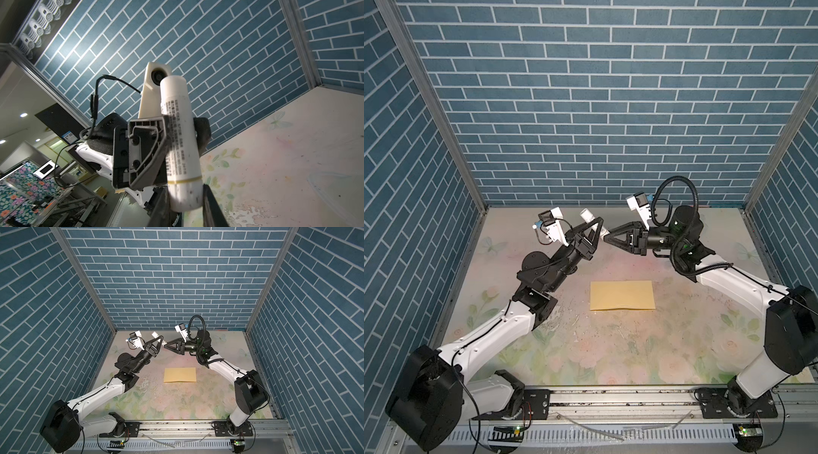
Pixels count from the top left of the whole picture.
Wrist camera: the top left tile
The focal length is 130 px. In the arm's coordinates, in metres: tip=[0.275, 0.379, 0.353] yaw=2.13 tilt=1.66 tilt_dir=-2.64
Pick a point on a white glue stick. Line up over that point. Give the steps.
White glue stick: at (177, 127)
Where the gripper would land: (183, 192)
Offset right in the image ≈ 0.021 m, after correcting for the viewing angle (in raw pixels, the point is left of the landing spot)
Offset up in the image ≈ 0.013 m
Image right, in the arm's axes = (cos(yaw), sin(yaw)) = (cos(2.13), sin(2.13)) = (-0.531, 0.848)
Image up, in the arm's axes = (-sin(yaw), cos(yaw)) = (-0.848, -0.531)
Move = offset right · image right + offset up · image up = 0.021 · (-0.531, 0.848) + 0.013 · (-0.848, -0.531) = (-0.022, 0.011) m
Goal = tip + move = (0.275, 0.379) + (-0.022, 0.011) = (0.253, 0.390) m
Distance to move = √((-0.022)² + 0.011²) = 0.025 m
Lined up before moving (within 0.02 m)? 0.025 ≥ 0.02, so no
